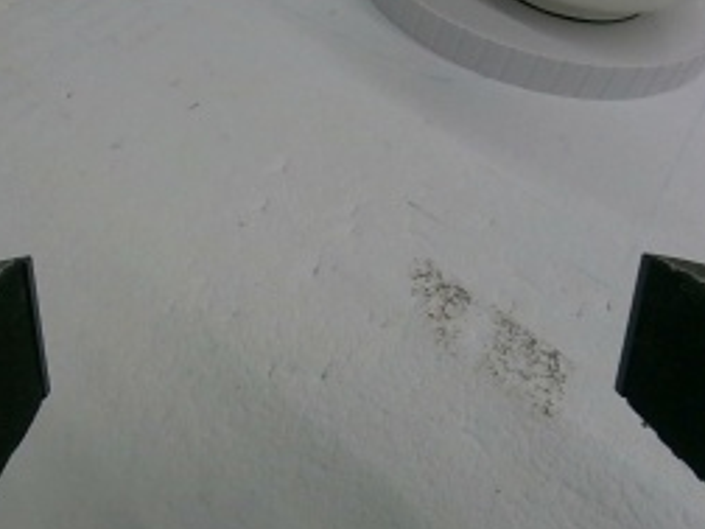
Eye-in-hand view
### What's the distance to point <174, 113> from the camera position? Tell me briefly.
Maybe 20.6 cm.

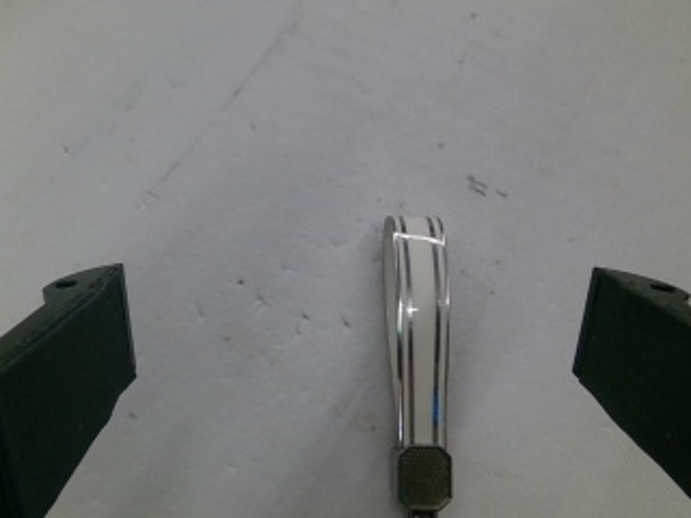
### What's the distance to point <635, 150> from the camera position? Tell me briefly.
Maybe 19.6 cm.

